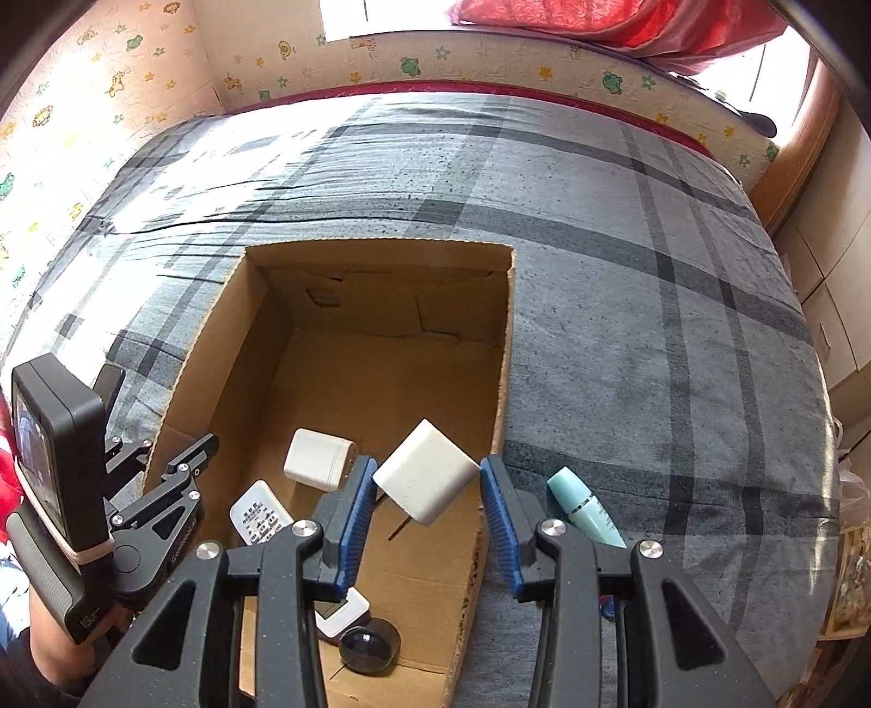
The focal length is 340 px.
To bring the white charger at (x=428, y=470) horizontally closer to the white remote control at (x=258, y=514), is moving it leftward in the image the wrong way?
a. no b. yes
a
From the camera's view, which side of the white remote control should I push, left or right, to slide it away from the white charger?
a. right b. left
a
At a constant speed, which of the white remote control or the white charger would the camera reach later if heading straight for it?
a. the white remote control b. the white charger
a
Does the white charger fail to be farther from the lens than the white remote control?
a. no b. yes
b
